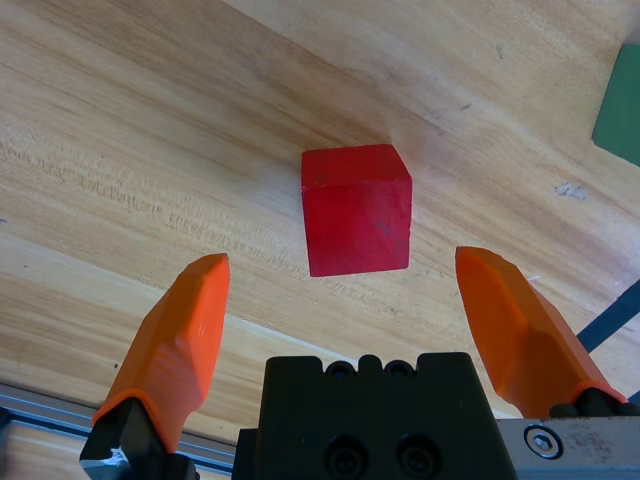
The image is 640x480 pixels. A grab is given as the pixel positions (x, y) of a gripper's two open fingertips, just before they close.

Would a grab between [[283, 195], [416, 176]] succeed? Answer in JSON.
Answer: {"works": true}

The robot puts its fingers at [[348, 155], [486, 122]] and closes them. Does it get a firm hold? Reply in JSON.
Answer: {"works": false, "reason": "finger_hits_object"}

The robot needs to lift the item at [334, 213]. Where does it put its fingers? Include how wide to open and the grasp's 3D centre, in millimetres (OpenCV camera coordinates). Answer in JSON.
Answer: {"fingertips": [[278, 201], [421, 193]], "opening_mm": 63, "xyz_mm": [14, -20, 173]}

